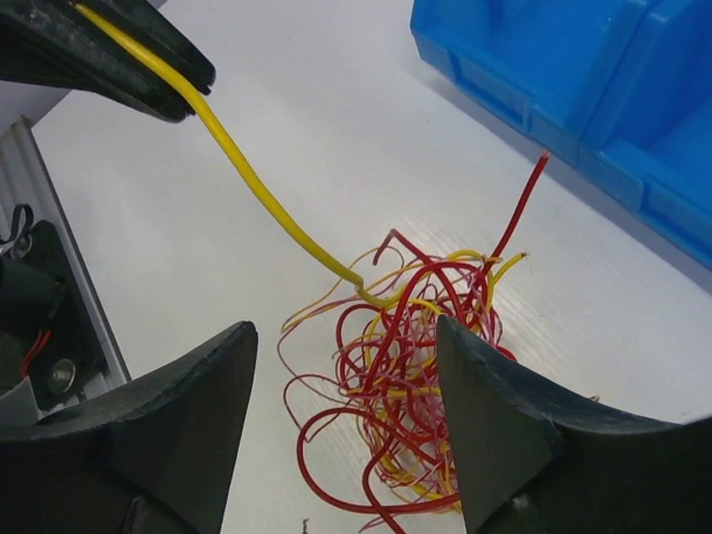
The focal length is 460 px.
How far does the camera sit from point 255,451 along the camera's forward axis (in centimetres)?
31.6

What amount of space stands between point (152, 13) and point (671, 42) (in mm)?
226

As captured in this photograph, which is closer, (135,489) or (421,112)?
(135,489)

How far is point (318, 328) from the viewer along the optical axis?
33.0 centimetres

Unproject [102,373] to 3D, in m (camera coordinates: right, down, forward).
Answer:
(-0.212, 0.089, 0.384)

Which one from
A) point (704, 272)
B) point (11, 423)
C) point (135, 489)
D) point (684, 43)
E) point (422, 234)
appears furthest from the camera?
point (11, 423)

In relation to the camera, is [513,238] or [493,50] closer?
[513,238]

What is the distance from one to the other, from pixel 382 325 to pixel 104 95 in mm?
236

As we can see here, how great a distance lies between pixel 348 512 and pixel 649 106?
287 mm

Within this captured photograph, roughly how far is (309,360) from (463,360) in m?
0.23

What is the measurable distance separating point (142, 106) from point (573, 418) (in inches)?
4.08

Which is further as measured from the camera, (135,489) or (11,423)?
(11,423)

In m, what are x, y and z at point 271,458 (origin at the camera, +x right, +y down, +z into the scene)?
(-0.057, 0.129, 0.310)

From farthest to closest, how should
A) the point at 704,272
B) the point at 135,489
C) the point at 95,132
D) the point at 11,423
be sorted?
1. the point at 95,132
2. the point at 11,423
3. the point at 704,272
4. the point at 135,489

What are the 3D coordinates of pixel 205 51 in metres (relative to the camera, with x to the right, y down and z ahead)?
(-0.161, -0.230, 0.493)

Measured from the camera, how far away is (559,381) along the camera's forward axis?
26.3 centimetres

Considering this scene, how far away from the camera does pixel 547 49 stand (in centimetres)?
33.7

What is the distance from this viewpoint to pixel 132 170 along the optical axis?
470 mm

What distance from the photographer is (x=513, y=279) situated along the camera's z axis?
0.29 metres

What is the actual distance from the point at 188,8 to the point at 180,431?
0.58 m

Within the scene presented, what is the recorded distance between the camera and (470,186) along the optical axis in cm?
32.6

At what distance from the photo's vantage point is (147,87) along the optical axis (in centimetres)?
9.6

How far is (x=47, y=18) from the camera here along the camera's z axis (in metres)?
0.09
